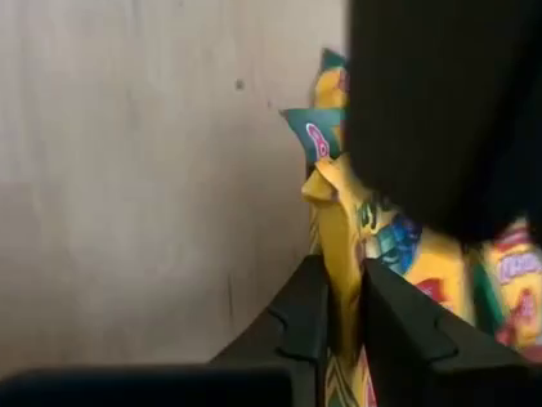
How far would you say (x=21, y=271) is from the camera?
89 mm

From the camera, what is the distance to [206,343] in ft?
0.366

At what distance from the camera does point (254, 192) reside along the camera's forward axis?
4.78 inches

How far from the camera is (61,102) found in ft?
0.307

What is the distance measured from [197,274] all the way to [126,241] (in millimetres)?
20

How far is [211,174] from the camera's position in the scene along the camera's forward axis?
4.46 inches

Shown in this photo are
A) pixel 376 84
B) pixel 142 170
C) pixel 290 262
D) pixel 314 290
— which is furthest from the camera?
pixel 290 262

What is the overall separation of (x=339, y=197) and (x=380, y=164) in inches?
1.13

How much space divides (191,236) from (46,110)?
4.2 centimetres

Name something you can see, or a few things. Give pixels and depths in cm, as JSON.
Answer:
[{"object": "yellow crayon box", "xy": [337, 219], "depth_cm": 8.9}]

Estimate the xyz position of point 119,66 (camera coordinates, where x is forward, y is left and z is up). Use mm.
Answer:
(101, 35, 32)

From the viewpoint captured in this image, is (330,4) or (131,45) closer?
(131,45)

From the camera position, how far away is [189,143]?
0.110m

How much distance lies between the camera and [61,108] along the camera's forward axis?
0.307 feet

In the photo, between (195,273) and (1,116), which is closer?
(1,116)

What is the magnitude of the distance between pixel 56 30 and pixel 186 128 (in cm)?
3.4

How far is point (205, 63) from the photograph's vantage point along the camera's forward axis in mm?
115

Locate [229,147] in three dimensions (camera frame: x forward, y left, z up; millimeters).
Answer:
(117, 11, 15)
